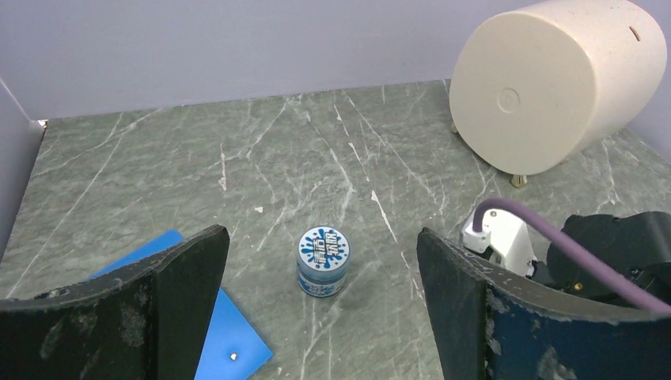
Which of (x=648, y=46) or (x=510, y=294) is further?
(x=648, y=46)

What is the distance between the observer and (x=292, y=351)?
388 millimetres

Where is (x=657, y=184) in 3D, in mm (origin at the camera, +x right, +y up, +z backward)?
(589, 13, -615)

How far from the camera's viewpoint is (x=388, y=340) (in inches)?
15.92

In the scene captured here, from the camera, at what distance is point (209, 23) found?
21.79 inches

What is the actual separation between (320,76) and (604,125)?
0.476 m

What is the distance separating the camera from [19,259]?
1.402 ft

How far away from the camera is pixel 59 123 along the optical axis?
582mm

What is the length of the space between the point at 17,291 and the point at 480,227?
52.2 cm

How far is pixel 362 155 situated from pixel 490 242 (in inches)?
13.41

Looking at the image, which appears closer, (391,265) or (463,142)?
(391,265)

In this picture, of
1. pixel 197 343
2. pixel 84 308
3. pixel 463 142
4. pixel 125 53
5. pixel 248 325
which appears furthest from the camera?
pixel 463 142

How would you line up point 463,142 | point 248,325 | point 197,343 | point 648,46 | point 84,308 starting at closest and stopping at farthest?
point 84,308, point 197,343, point 248,325, point 648,46, point 463,142

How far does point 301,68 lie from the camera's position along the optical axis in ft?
2.158

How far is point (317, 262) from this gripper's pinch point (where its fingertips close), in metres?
0.243

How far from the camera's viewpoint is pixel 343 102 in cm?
68.4

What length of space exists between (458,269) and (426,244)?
35 mm

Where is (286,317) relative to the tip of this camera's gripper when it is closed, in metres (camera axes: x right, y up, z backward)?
(-0.052, -0.133, -0.263)

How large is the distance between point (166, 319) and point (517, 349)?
0.089m

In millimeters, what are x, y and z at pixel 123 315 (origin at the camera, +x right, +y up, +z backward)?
(-48, -28, -76)

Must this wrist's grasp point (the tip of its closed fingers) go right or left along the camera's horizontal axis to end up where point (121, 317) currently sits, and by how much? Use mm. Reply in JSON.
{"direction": "left", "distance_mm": 42}

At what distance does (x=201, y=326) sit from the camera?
121 mm

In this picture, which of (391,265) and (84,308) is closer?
(84,308)

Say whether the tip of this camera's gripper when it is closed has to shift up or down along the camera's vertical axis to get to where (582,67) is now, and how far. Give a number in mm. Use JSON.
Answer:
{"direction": "up", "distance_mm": 168}

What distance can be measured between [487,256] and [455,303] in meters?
0.202

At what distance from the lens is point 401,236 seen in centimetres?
49.8

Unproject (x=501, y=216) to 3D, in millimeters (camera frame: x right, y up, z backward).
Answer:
(145, -21, -296)
